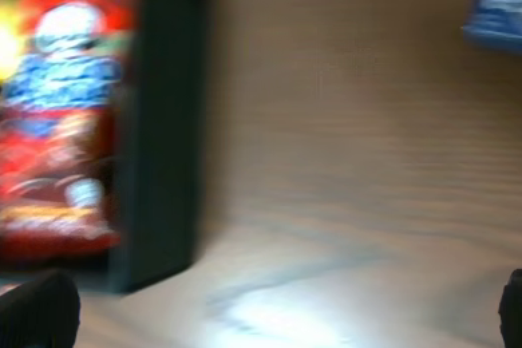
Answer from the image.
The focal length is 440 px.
**If the red biscuit pack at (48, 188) were reflected across the gripper in the camera view, which side of the gripper would it end up on, right or left?**
right

**Moving sideways at a steady speed, the red biscuit pack would exit the picture quickest by heading which way, left or right?**
left

